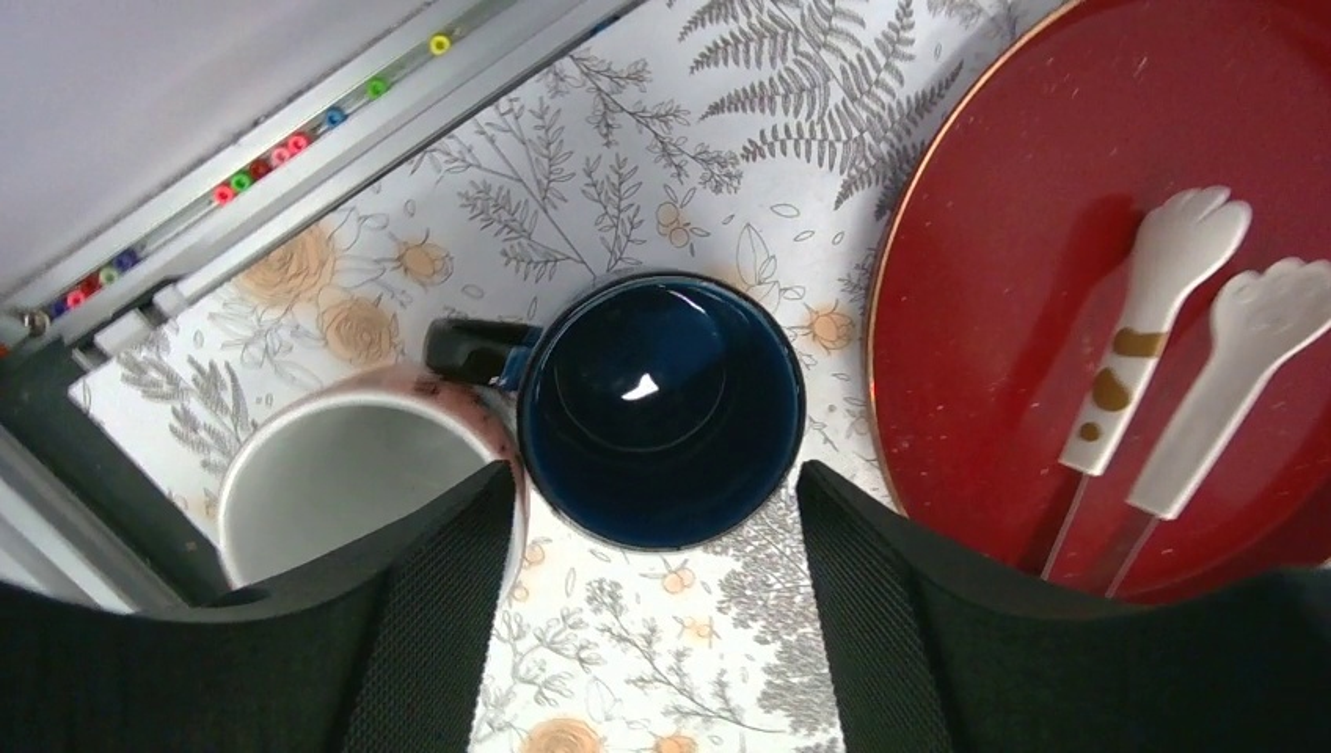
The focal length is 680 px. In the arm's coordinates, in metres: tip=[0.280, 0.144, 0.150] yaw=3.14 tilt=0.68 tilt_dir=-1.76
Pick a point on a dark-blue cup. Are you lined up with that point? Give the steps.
Dark-blue cup: at (658, 380)
Spot straight below the gripper: (615, 362)
Gap right in the picture ~ 0.018 m
Gap up in the picture ~ -0.009 m
Picture right, in the arm's axes = (cos(yaw), sin(yaw)) = (cos(3.14), sin(3.14)) = (-1.000, 0.002)
Picture up, in the arm's axes = (-sin(yaw), cos(yaw)) = (-0.002, -1.000)
Move = gap right * picture right + gap up * picture up = 0.018 * (-1.000, 0.002) + (-0.009) * (-0.002, -1.000) = (-0.018, 0.009) m
New position = tip + move = (0.280, 0.144) + (-0.018, 0.009) = (0.262, 0.153) m
Length of the move = sqrt((-0.018)**2 + 0.009**2) = 0.02012 m
Lined up (within 0.02 m)? 0.02012 >= 0.02, so no
